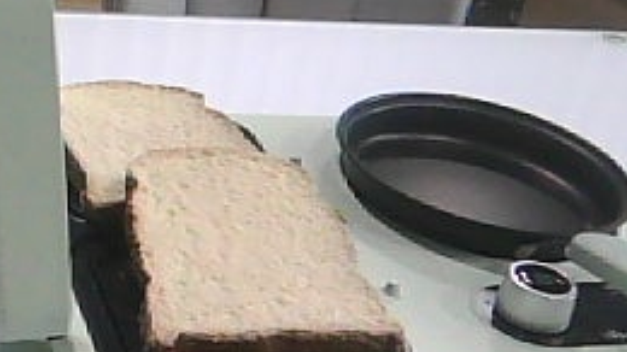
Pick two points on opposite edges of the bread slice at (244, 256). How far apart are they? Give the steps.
Actual size ≈ 9.9 cm
Edge pixels: (136, 258), (356, 255)
Size in the image = √((356 - 136)² + (258 - 255)²) = 220 px
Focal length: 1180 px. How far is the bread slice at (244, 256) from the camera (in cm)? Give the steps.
Depth = focal length × actual size / size in the image = 1180 × 9.9 / 220 = 53.1 cm
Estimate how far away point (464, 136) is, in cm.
71.5
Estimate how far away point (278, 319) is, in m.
0.477
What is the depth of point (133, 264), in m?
0.507
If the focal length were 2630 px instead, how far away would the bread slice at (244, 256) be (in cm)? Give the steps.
Depth = focal length × actual size / size in the image = 2630 × 9.9 / 220 = 118.3 cm
